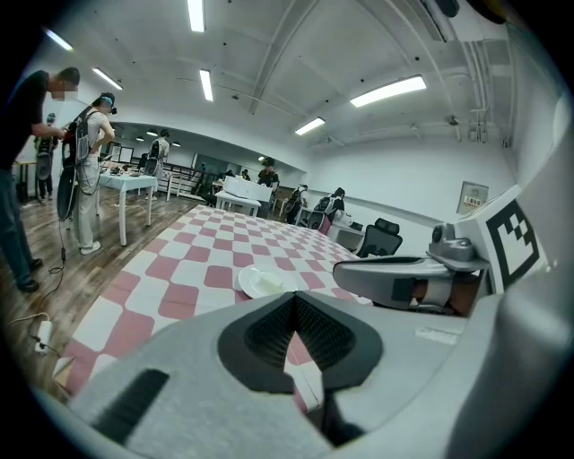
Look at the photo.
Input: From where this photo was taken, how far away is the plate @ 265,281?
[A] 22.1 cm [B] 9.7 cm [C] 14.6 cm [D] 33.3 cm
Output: [D]
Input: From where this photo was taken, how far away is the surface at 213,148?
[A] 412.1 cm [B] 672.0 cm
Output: [A]
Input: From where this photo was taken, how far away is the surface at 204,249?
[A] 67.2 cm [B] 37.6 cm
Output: [B]
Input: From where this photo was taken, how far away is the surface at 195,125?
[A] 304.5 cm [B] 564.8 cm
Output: [A]
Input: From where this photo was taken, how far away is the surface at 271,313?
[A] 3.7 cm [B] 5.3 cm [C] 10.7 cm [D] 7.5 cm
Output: [D]
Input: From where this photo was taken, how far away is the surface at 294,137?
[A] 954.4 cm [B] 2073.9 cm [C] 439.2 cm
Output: [C]
